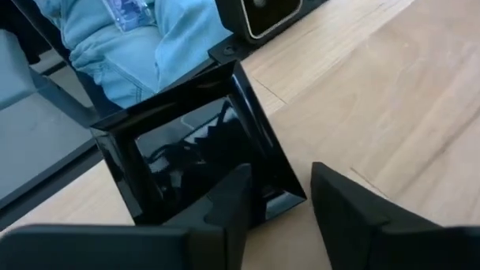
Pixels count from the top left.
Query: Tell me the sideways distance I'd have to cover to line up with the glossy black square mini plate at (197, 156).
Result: 0.033 m to the left
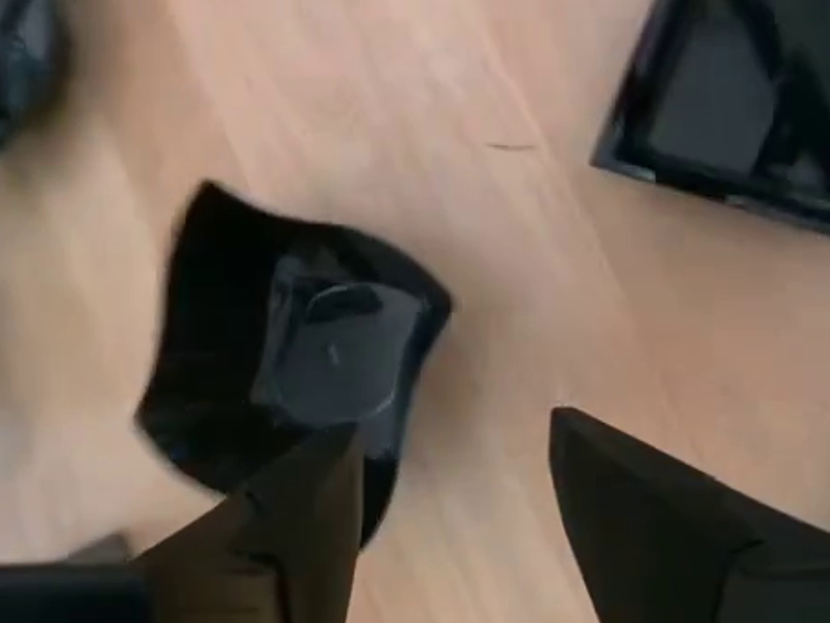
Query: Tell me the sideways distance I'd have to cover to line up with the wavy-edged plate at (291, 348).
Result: 0.042 m to the left
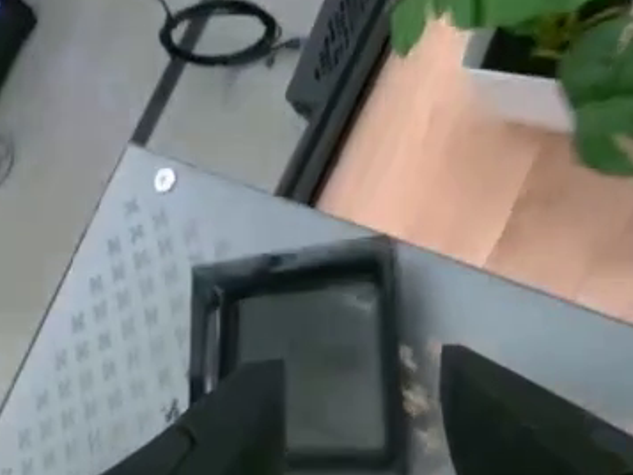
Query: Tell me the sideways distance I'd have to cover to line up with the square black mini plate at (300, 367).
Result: 0.011 m to the left
